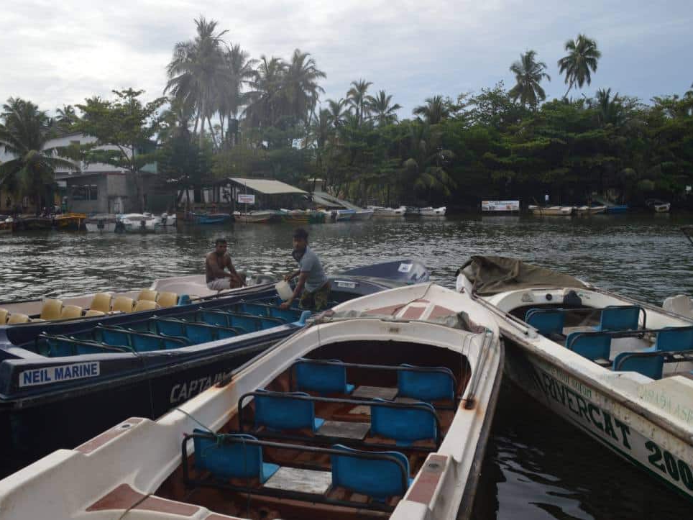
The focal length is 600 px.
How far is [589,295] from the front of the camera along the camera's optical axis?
31.5 ft

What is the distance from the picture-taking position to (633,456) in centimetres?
569

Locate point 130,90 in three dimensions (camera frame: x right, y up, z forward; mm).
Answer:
(-16755, 13099, 46082)

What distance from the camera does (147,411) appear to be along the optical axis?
6338 millimetres

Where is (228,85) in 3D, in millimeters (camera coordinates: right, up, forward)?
(-12482, 18349, 62831)

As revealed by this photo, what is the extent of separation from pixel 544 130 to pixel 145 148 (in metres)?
38.6

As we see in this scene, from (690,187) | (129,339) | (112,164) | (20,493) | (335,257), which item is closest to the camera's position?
(20,493)

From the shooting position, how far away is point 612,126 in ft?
199

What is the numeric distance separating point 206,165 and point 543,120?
113 feet

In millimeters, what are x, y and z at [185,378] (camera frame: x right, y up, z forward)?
(-1820, -1343, 6737)

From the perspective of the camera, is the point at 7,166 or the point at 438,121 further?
the point at 438,121

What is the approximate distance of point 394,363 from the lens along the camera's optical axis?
267 inches

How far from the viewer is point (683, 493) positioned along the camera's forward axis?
199 inches

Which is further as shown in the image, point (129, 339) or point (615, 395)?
point (129, 339)

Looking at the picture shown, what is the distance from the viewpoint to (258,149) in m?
58.8

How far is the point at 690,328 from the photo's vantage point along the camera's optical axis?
7.16 meters

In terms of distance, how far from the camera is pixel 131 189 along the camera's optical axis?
5165cm

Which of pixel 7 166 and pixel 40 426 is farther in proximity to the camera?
pixel 7 166

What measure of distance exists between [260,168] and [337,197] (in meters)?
10.2

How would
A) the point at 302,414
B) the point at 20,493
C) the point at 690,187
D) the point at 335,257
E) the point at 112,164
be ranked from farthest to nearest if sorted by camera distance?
the point at 690,187, the point at 112,164, the point at 335,257, the point at 302,414, the point at 20,493

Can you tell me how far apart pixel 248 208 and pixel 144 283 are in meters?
34.4

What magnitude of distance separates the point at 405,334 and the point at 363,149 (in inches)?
2145

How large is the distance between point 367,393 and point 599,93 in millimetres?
65294
